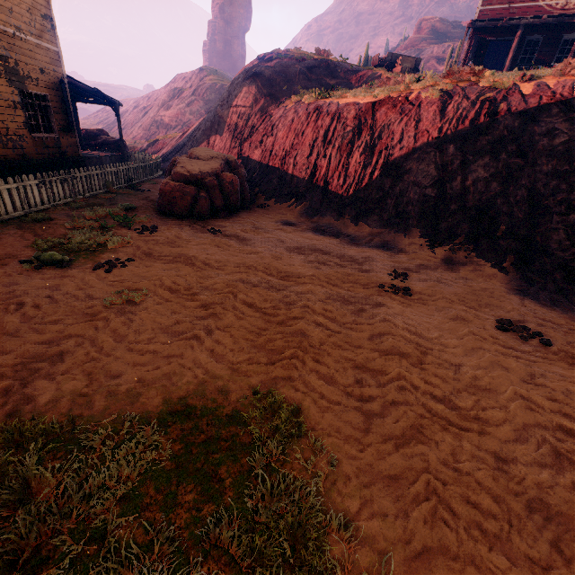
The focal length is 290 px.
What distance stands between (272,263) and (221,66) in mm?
84898

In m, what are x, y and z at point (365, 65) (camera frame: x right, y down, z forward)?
(7.87, -22.53, 29.12)

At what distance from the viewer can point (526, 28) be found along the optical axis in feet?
63.7

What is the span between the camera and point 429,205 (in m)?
9.62

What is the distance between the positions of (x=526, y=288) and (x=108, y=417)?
859 centimetres

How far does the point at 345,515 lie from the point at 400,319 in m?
3.36

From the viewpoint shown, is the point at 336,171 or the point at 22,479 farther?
the point at 336,171

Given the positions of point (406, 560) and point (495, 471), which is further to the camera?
point (495, 471)

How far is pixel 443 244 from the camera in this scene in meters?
8.59

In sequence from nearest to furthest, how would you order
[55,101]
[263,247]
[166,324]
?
[166,324] < [263,247] < [55,101]

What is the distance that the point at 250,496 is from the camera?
2285 mm

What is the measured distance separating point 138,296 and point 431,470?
4.56 meters

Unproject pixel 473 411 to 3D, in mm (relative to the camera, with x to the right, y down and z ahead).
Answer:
(2129, 1417, 3299)

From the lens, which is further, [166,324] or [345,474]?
[166,324]

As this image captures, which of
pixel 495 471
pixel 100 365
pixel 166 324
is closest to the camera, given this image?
pixel 495 471

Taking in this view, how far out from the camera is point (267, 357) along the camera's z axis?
381cm

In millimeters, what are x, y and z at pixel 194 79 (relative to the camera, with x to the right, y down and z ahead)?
(-15980, -35742, 49406)

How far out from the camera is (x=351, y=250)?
835 centimetres

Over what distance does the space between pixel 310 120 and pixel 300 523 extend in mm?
14635

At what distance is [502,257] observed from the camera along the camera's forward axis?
7812 mm

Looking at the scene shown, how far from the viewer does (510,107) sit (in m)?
9.32

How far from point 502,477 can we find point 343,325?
2557 millimetres

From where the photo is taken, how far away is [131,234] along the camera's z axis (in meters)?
7.49
